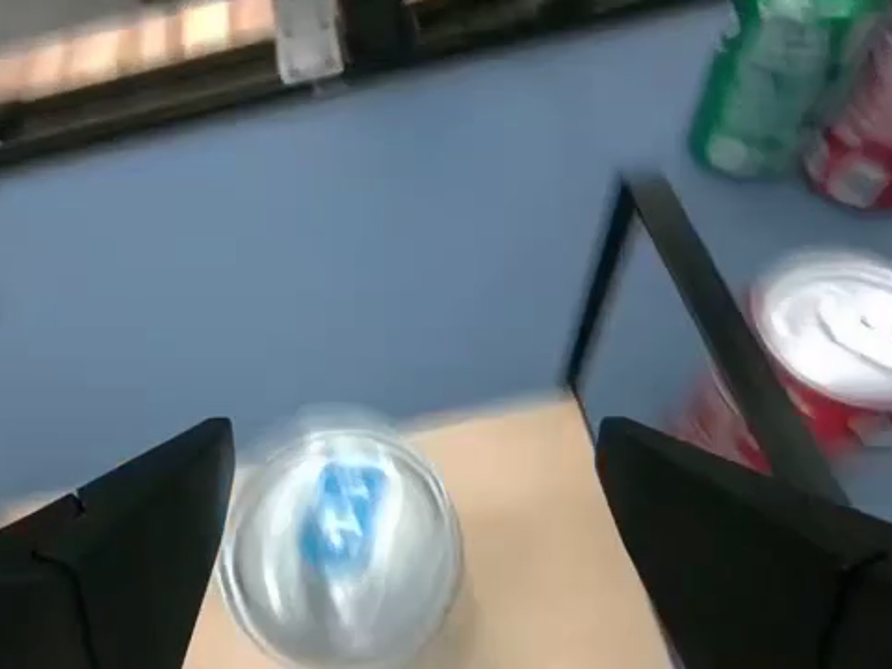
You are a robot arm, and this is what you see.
For someone being photographed and looking back at this camera, is the red can @ [878, 155] on their left or right?
Options: left | right
left
To put the red can @ [878, 155] at the image centre by turning the camera, should the camera turn right or left?
Options: left | right
right
Trimming the picture strip by strip from its bottom, does the red can @ [878, 155] survive longer than the green can @ [790, 54]?
Options: yes | no
no
